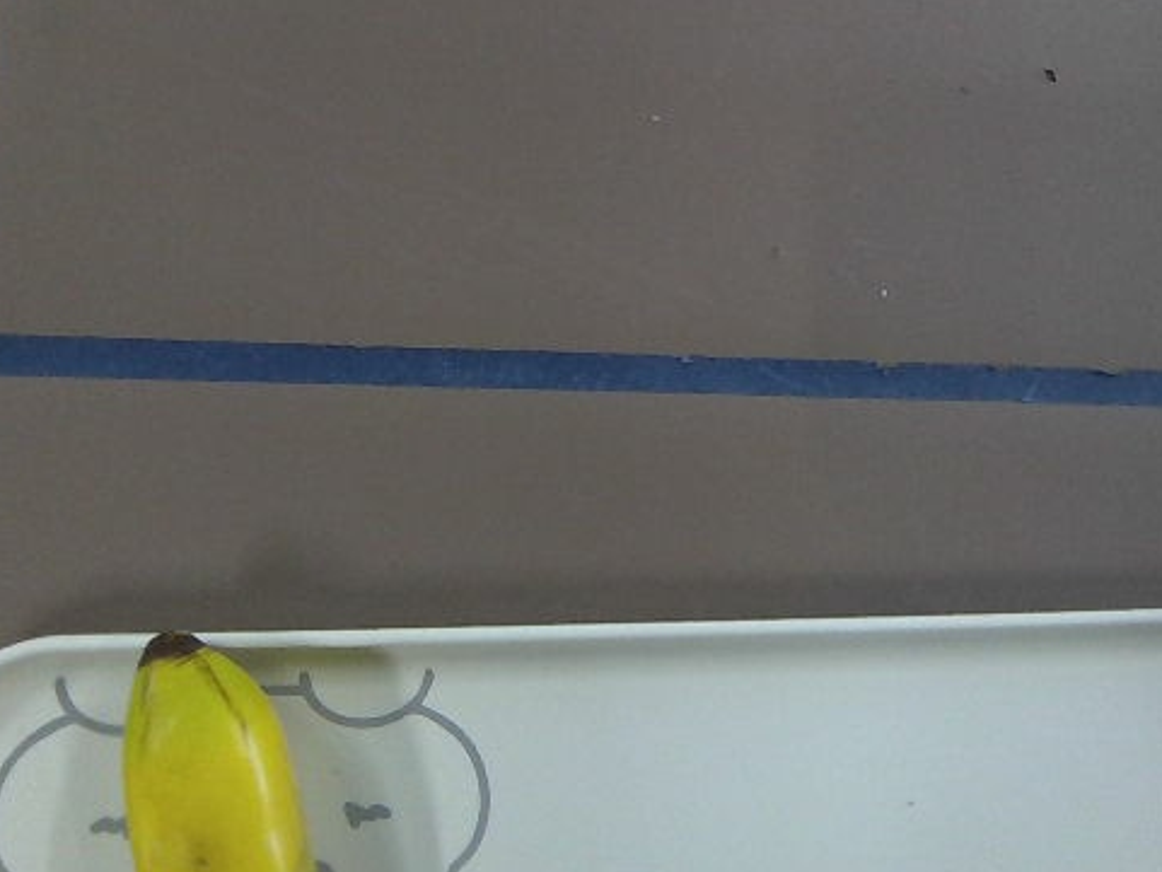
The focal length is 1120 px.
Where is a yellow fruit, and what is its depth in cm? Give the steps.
Pixel: (213, 807)
Edges: (124, 756), (288, 756)
Apparent size = 288 - 124 = 164 px
Actual size ~ 3.3 cm
Distance from the camera = focal length * actual size / apparent size = 1120 * 3.3 / 164 = 22.5 cm
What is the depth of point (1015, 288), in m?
0.306
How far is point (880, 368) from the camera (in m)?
0.298
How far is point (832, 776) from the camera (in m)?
0.282
